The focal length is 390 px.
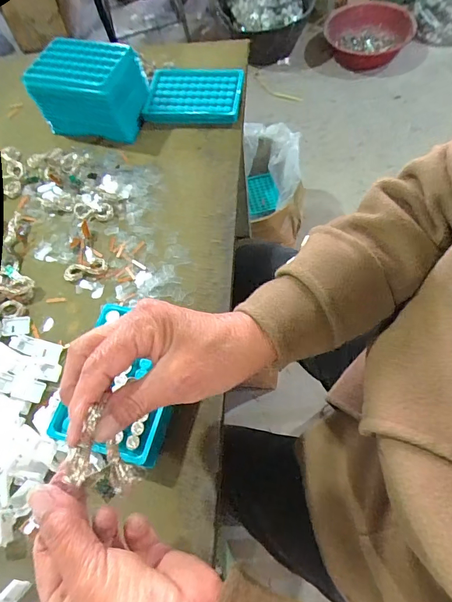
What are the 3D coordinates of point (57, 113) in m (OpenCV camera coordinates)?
(-0.226, -0.251, 0.519)

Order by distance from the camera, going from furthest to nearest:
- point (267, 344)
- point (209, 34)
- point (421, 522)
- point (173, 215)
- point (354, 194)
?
point (209, 34), point (354, 194), point (173, 215), point (267, 344), point (421, 522)

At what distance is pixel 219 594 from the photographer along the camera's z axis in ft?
0.669

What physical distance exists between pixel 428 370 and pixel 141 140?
45.8cm

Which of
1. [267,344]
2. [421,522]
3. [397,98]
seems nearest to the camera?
[421,522]

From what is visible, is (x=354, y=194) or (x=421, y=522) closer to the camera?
(x=421, y=522)

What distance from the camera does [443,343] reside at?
0.251 meters

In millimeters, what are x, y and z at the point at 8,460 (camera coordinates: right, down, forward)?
(-187, 137, 332)

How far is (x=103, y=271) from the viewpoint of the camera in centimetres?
43.8

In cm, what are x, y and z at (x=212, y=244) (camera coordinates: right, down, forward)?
(-1.6, -6.5, 44.3)

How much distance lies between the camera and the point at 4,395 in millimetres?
367

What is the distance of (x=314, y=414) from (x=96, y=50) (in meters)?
0.929

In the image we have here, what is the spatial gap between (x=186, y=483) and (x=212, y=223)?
278mm

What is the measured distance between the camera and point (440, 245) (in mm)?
280

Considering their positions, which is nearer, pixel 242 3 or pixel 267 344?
pixel 267 344

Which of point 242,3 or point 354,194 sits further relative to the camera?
point 242,3

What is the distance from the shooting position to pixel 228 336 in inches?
9.55

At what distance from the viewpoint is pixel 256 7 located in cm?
160.7

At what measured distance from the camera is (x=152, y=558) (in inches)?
10.05

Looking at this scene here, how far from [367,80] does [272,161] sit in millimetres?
929

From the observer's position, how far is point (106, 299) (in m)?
0.425

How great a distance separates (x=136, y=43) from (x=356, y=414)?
6.904 ft

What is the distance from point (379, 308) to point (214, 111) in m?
0.374
